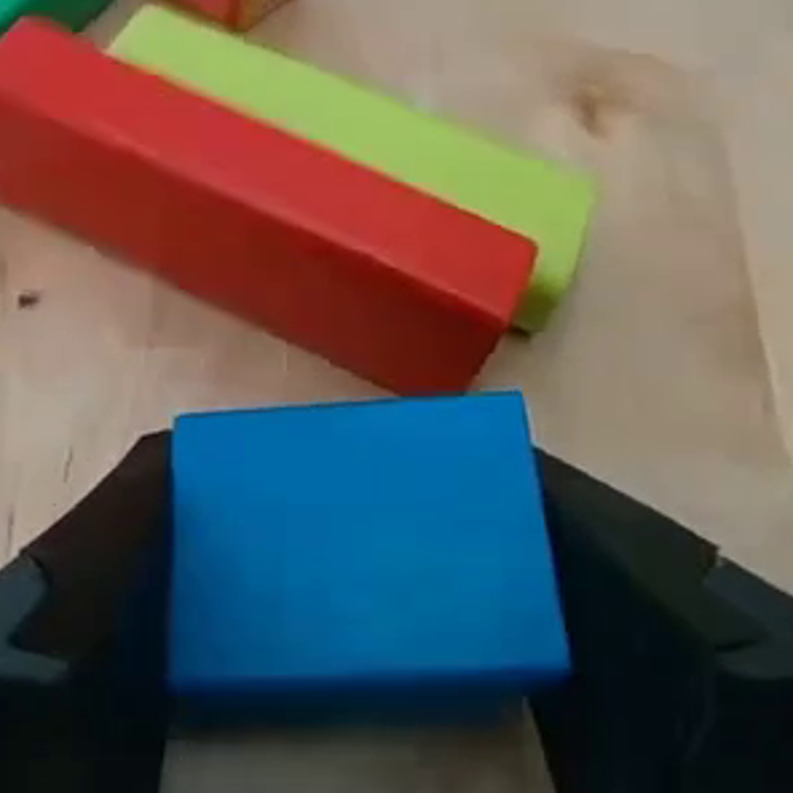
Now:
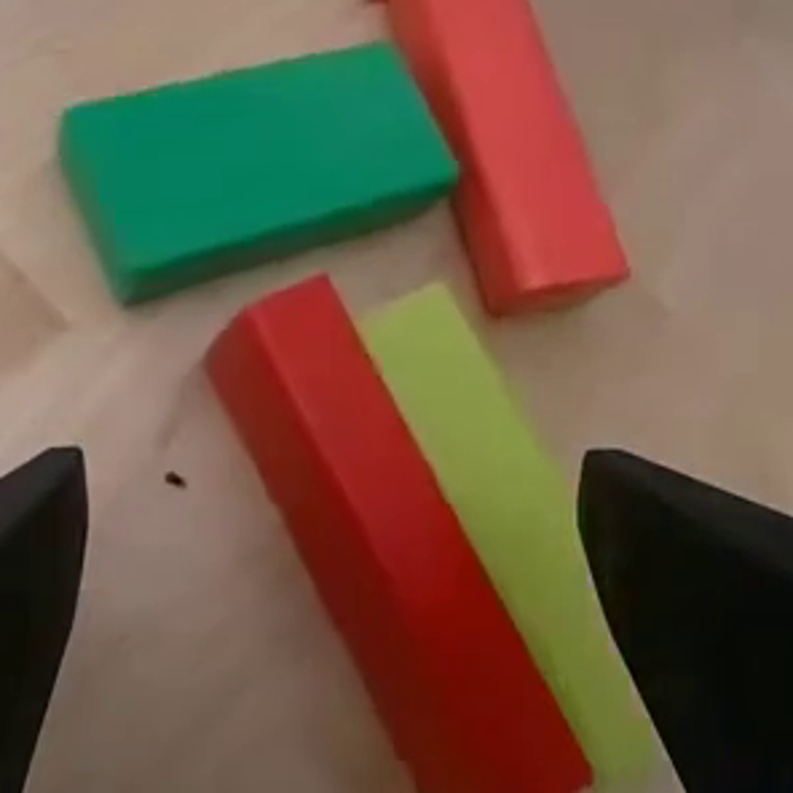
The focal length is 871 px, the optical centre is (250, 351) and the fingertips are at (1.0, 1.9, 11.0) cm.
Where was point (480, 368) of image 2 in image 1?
[255, 51]
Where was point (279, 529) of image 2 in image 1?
[158, 288]
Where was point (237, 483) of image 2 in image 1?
[92, 274]
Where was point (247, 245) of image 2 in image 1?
out of view
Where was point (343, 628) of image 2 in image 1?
[266, 322]
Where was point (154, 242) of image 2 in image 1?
out of view
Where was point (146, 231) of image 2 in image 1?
out of view
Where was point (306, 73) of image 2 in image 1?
out of view
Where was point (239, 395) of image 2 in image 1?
[40, 188]
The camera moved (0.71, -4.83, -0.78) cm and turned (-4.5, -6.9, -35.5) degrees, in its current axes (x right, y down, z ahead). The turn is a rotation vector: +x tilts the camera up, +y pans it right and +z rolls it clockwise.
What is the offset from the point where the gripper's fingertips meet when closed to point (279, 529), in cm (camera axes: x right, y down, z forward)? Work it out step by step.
In image 1: (158, 288)
Lens distortion: small
With the camera's turn undone = (158, 288) rotated by (4.5, 6.9, 35.5) degrees = (331, 213)
Disparity in y = 213 - 529 = -316 px
Pixels from centre = 213 - 351 = -138 px
Depth = (focal length · move down - pixels from centre · move ahead) / disparity = (871 · (-4.83) - (-138) · (-0.78)) / (-316) = (-4206.93 - 107.64) / (-316) = -4314.57 / (-316) = 13.7 cm
Right of the camera = (x - centre x) · depth / focal length = (279 - 250) · 13.7 / 871 = 0.5 cm
Down from the camera = (y - centre y) · depth / focal length = (529 - 351) · 13.7 / 871 = 2.8 cm
From the fingertips = (right, down, depth) - fingertips = (0.5, 2.8, 13.7) - (1.0, 1.9, 11.0) = (-0.5, 0.9, 2.7) cm
Would closing now pinch that exact spot? no
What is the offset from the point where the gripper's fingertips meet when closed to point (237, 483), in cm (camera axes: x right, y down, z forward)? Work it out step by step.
In image 1: (92, 274)
Lens distortion: small
With the camera's turn undone = (92, 274) rotated by (4.5, 6.9, 35.5) degrees = (285, 163)
Disparity in y = 163 - 483 = -320 px
Pixels from centre = 163 - 351 = -188 px
Depth = (focal length · move down - pixels from centre · move ahead) / disparity = (871 · (-4.83) - (-188) · (-0.78)) / (-320) = (-4206.93 - 146.64) / (-320) = -4353.57 / (-320) = 13.6 cm
Right of the camera = (x - centre x) · depth / focal length = (237 - 250) · 13.6 / 871 = -0.2 cm
Down from the camera = (y - centre y) · depth / focal length = (483 - 351) · 13.6 / 871 = 2.1 cm
From the fingertips = (right, down, depth) - fingertips = (-0.2, 2.1, 13.6) - (1.0, 1.9, 11.0) = (-1.2, 0.2, 2.6) cm
Would closing now pinch that exact spot? no
